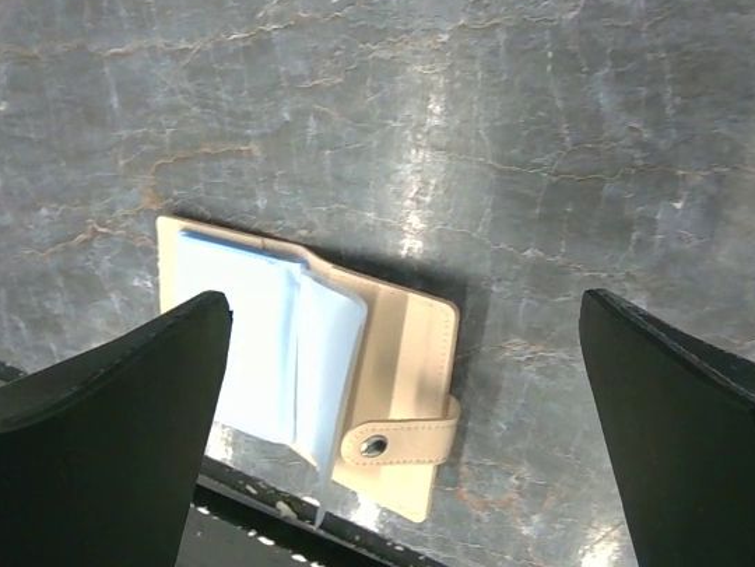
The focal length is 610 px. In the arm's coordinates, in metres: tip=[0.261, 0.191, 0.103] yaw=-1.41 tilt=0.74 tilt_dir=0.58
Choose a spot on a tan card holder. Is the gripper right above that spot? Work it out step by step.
Tan card holder: at (401, 406)
Where the gripper would land: (493, 227)
Offset right in the image ≈ -0.032 m
Offset up in the image ≈ -0.075 m
Image right, in the arm's axes = (cos(yaw), sin(yaw)) = (cos(-1.41), sin(-1.41)) = (0.160, -0.987)
Image up, in the arm's axes = (-sin(yaw), cos(yaw)) = (0.987, 0.160)
Move = offset right × image right + offset up × image up = -0.032 × (0.160, -0.987) + (-0.075) × (0.987, 0.160) = (-0.079, 0.020) m
Goal = tip + move = (0.261, 0.191) + (-0.079, 0.020) = (0.182, 0.211) m
Length of the move = √((-0.079)² + 0.020²) = 0.081 m
Lined up (within 0.02 m)? 0.081 ≥ 0.02, so no
